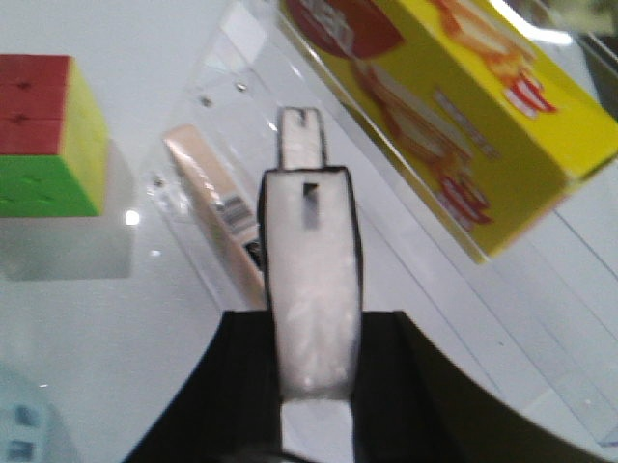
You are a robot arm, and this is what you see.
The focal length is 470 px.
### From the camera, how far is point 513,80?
19.5 cm

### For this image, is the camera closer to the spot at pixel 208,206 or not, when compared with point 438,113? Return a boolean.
false

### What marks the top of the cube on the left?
Red squares with dark lines between them.

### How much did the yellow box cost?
Can't tell from the photo.

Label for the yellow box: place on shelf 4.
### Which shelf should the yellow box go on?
The yellow box should go on shelf 4.

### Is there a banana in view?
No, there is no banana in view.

